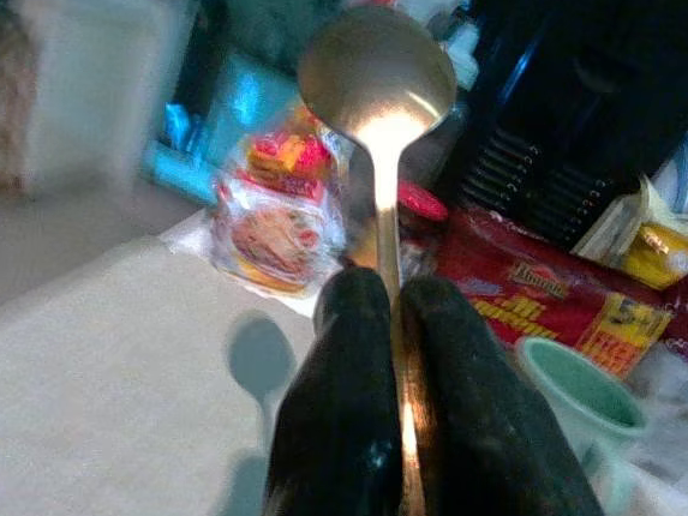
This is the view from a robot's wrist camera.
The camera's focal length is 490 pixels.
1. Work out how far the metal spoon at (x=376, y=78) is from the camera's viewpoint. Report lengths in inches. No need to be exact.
5 in
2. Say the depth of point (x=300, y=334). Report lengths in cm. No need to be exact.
36 cm
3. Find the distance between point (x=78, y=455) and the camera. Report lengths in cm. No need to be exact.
21 cm
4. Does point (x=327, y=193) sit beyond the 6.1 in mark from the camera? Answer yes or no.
yes
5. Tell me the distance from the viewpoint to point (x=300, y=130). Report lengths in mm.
368 mm
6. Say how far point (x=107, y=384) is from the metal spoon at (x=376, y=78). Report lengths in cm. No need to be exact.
21 cm
